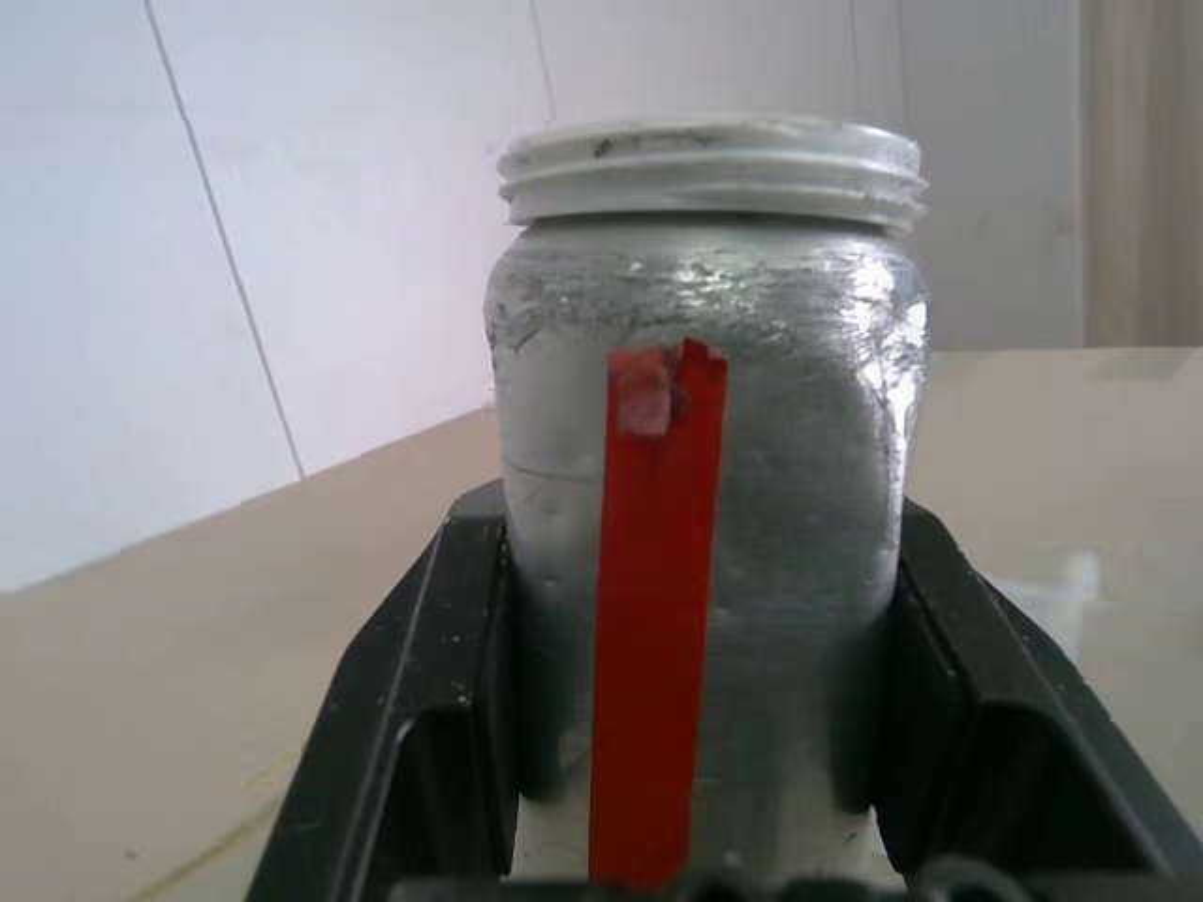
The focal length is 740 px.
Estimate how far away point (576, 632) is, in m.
0.07
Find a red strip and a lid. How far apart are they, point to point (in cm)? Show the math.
Red strip: at (662, 459), depth ~ 5.8 cm
Lid: at (741, 164), depth ~ 5.8 cm
Gap in the image plane ~ 2.4 cm
Depth gap = 5.8 - 5.8 = 0.0 cm
Distance = sqrt(gap in the image plane**2 + depth gap**2) = sqrt(2.4**2 + 0.0**2) = 2.4 cm
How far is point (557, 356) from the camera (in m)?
0.06
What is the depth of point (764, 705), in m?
0.07
